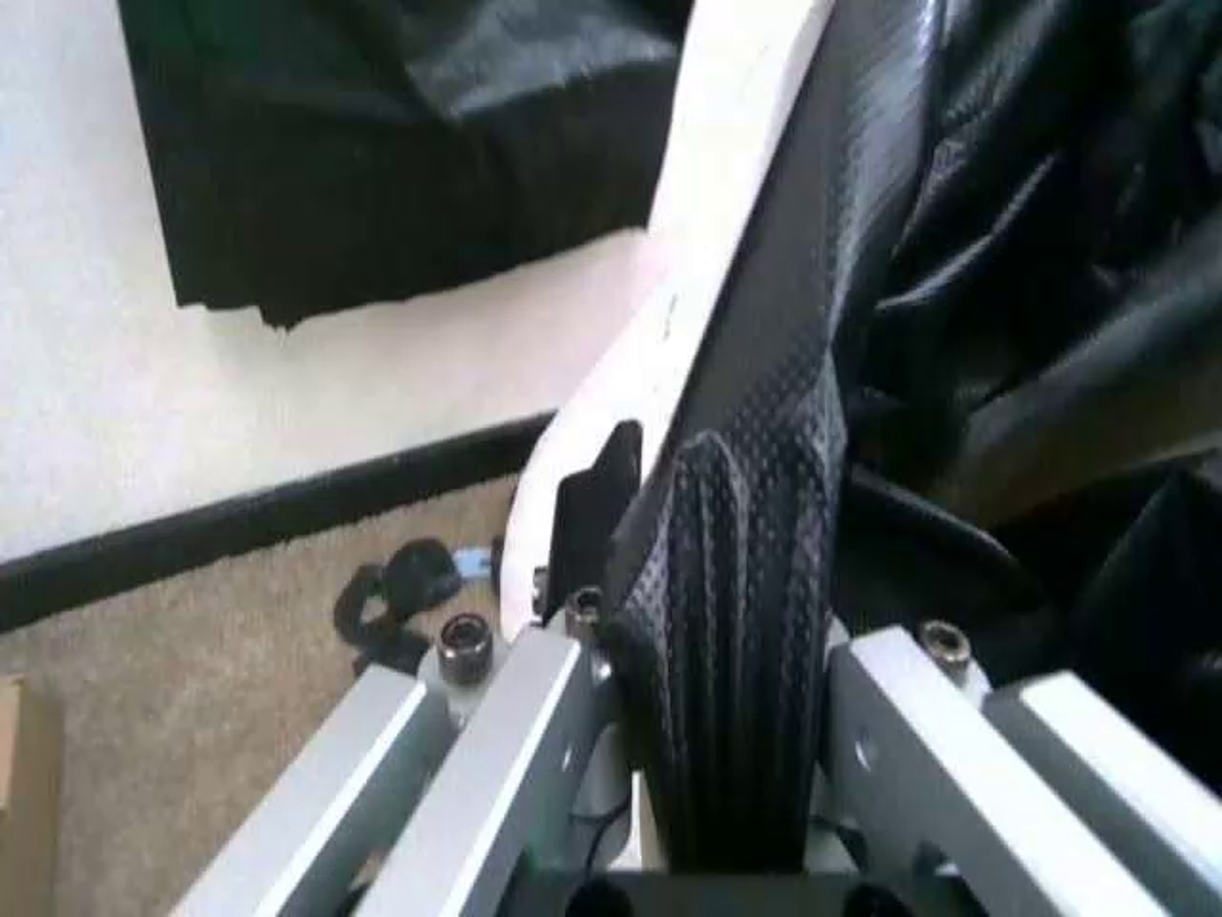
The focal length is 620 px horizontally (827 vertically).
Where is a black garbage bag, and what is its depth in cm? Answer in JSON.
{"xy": [350, 153], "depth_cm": 34.5}
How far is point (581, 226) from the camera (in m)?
0.470
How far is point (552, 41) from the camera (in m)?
0.379
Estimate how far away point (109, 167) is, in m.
0.350
